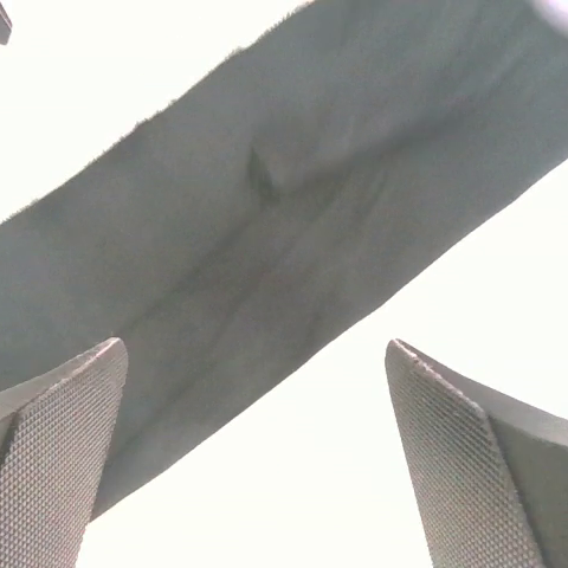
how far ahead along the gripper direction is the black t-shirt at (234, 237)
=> ~176mm
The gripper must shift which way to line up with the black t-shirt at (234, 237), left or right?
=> left
